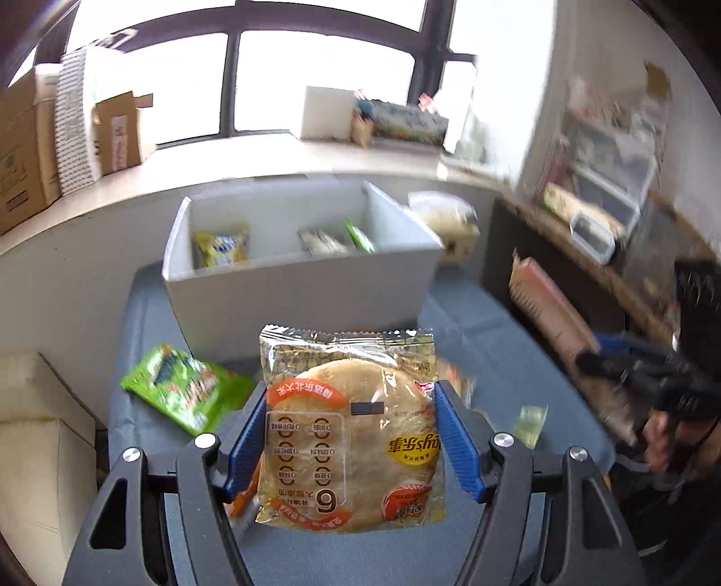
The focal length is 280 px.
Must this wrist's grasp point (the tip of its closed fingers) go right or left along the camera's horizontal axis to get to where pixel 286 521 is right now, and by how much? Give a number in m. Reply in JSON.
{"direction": "left", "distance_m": 0.028}

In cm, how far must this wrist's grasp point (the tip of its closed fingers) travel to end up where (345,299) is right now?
16.4

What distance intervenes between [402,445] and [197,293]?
199 mm

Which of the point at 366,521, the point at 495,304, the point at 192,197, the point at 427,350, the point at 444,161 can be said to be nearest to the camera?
the point at 366,521

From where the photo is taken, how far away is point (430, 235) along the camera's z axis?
311 millimetres

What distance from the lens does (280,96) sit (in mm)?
712

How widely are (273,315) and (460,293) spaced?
315 mm

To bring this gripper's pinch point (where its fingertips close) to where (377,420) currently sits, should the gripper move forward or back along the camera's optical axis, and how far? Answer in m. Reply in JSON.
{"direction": "back", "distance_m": 0.030}

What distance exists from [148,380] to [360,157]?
601mm

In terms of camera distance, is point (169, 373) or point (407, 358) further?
point (169, 373)

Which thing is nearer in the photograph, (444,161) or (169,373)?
(169,373)

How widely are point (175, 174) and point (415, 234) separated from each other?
43.9 cm

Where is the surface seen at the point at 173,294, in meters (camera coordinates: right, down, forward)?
(-0.154, -0.016, 0.197)

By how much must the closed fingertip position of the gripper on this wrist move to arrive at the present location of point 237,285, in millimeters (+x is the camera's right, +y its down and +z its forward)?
(-101, -58, 90)

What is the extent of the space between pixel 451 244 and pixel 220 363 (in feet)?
1.34

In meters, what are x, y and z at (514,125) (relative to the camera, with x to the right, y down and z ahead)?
(0.457, -0.539, 0.563)

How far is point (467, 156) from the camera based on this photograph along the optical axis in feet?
2.32

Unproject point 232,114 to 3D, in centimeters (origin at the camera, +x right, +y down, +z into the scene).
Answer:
(-40.2, -64.5, 66.5)

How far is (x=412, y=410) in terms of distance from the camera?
10.4 cm

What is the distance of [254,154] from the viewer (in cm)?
50.6

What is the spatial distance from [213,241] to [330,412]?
32.5 cm

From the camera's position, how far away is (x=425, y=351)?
0.12 m

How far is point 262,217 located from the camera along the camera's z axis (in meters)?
0.38

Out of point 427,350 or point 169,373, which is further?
point 169,373

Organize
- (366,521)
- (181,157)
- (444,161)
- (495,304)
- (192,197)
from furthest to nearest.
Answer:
(444,161)
(181,157)
(495,304)
(192,197)
(366,521)

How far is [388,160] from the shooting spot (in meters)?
0.58

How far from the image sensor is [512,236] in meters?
0.78
